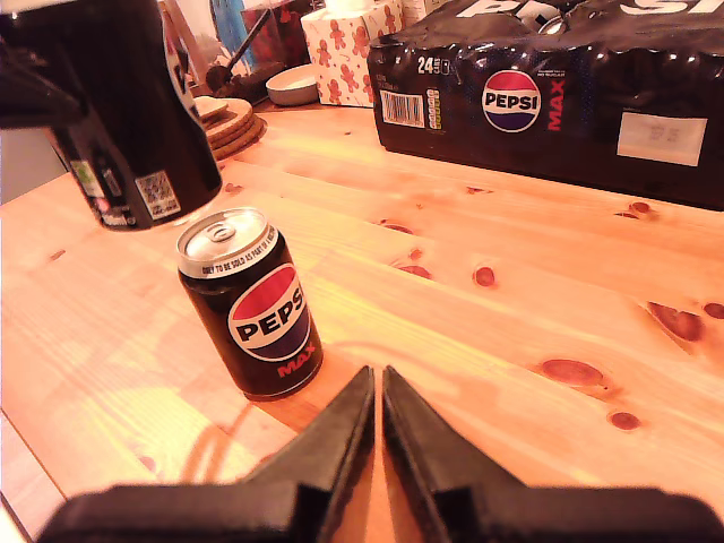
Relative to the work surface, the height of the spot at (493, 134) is 4.0 centimeters.
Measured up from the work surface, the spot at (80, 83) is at 21.7 centimeters.
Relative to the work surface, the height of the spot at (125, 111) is 20.2 centimeters.
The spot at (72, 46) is 23.0 centimeters above the work surface.
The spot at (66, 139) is 19.6 centimeters above the work surface.
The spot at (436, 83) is 8.6 centimeters above the work surface.
